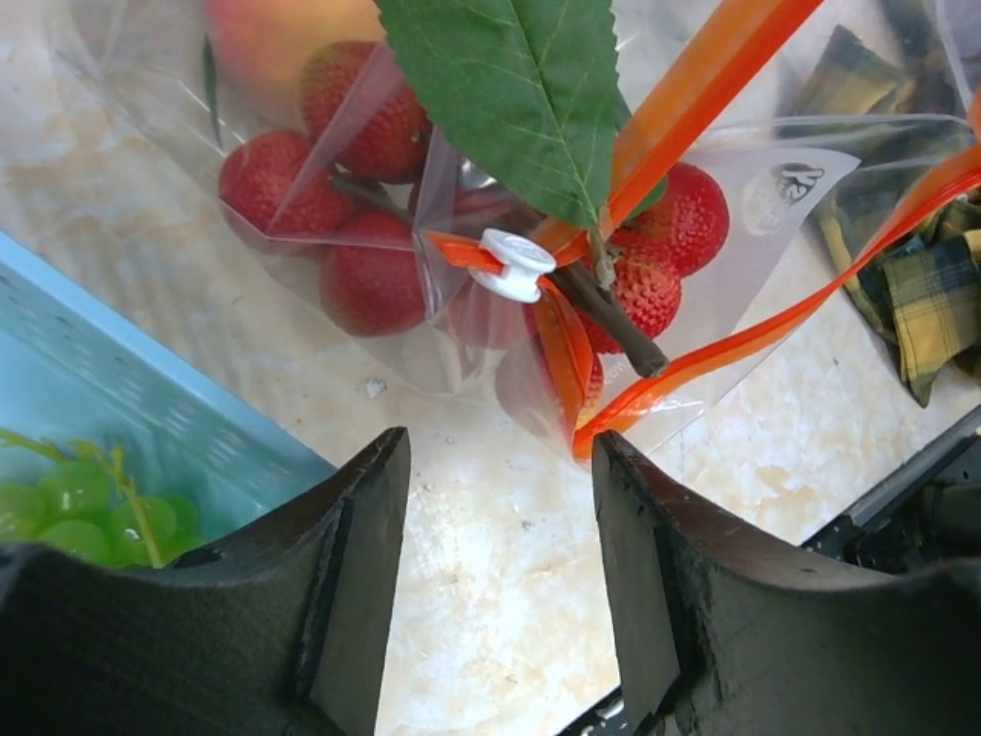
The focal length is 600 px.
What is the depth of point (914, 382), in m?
0.424
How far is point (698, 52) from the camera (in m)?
0.107
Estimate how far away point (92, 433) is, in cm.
19.3
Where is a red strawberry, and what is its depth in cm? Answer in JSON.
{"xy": [370, 282], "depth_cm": 16.7}
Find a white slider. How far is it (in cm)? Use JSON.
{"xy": [526, 261], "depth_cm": 11.8}
